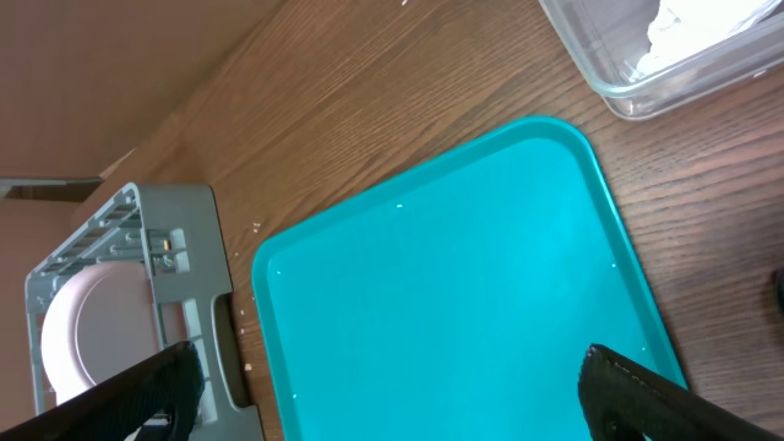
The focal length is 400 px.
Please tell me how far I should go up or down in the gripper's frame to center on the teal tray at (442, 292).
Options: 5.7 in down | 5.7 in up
5.7 in down
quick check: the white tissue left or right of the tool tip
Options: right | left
right
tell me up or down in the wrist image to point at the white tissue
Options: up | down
up
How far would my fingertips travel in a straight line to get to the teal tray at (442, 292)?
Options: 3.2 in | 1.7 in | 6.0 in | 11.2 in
11.2 in
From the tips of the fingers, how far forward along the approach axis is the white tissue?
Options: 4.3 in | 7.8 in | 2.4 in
7.8 in
